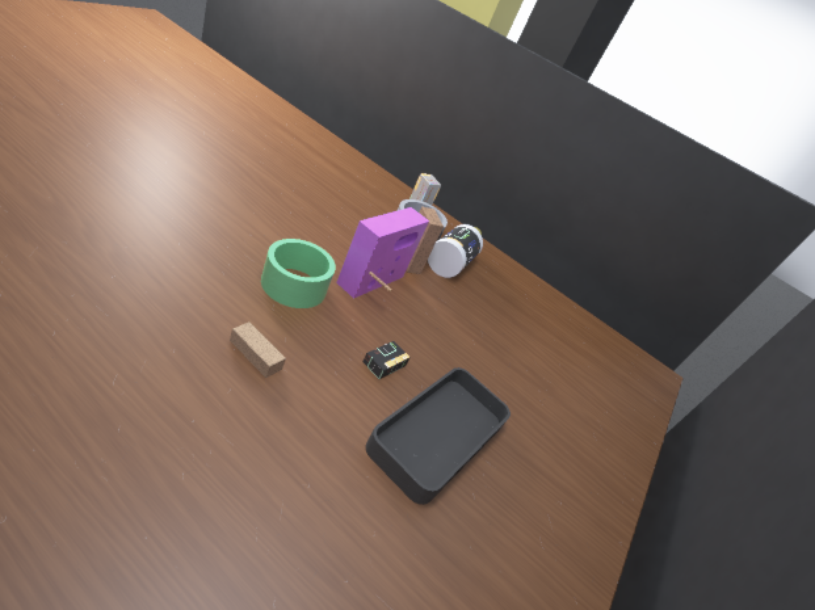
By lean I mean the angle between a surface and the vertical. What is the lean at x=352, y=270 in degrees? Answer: 0°
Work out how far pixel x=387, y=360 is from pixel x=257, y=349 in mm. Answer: 162 mm
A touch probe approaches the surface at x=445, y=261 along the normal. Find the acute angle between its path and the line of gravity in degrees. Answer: 90°
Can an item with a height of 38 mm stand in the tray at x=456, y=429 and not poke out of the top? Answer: No
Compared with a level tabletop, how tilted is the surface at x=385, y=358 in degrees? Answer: 1°
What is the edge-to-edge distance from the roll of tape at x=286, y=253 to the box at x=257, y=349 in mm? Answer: 77 mm
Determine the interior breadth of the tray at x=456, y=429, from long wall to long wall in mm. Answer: 86 mm
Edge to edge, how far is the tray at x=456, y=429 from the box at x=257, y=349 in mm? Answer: 130 mm
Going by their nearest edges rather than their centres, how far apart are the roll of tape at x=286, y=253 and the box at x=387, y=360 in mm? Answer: 110 mm
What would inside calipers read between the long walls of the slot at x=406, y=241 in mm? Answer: 26 mm
